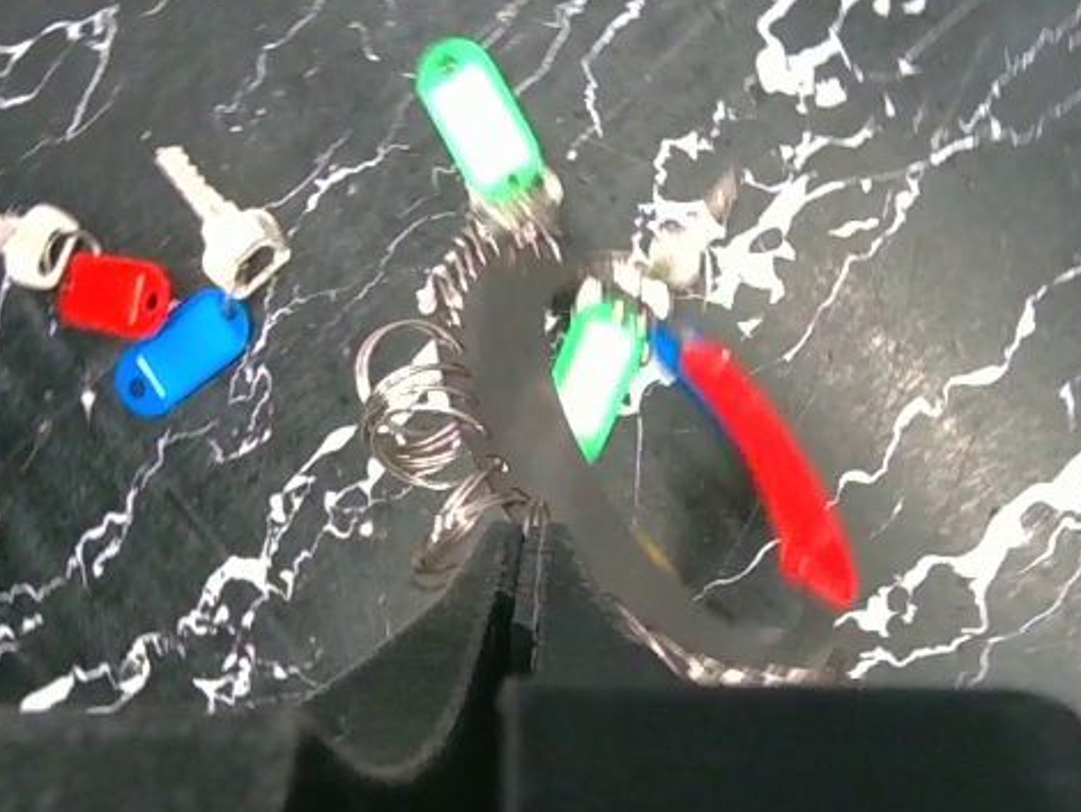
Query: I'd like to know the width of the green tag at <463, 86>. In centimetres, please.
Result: It's about 2.2 cm across.
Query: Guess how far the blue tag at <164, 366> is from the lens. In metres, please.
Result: Roughly 0.294 m from the viewpoint.
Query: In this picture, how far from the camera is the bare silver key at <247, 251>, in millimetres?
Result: 291 mm or so.
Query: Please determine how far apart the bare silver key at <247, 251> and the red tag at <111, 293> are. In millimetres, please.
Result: approx 42 mm
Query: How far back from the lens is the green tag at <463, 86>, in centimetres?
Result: Roughly 27.4 cm from the viewpoint.
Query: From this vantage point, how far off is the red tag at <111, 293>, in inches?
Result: Roughly 11.5 in from the viewpoint.
